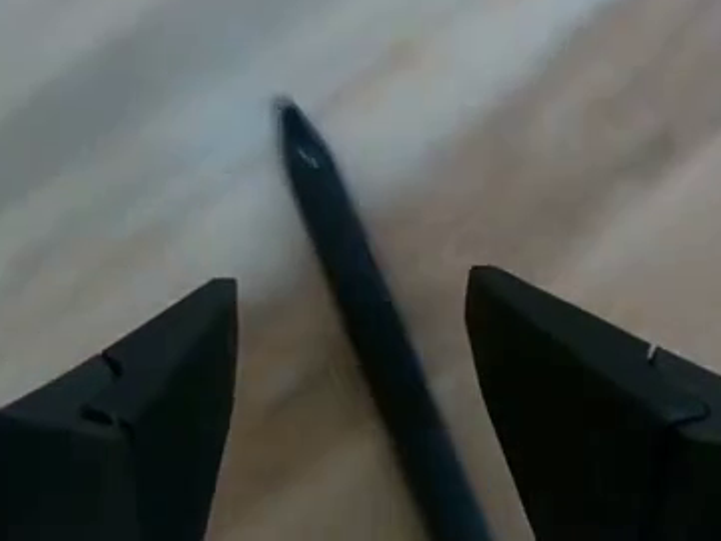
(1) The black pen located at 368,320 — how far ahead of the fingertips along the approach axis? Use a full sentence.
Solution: Along the tool axis, the black pen located at 368,320 sits beyond the tool tip by 0.008 m.
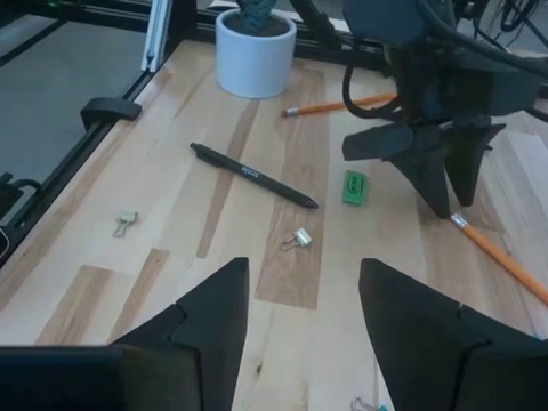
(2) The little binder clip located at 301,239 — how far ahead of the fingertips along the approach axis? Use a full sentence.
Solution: Along the tool axis, the little binder clip located at 301,239 sits beyond the tool tip by 0.185 m.
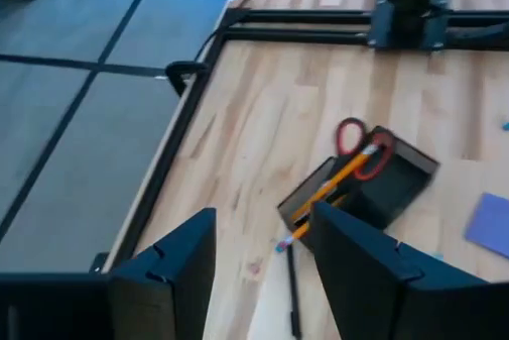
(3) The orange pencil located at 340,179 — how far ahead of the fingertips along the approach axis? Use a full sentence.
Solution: Along the tool axis, the orange pencil located at 340,179 sits beyond the tool tip by 0.268 m.
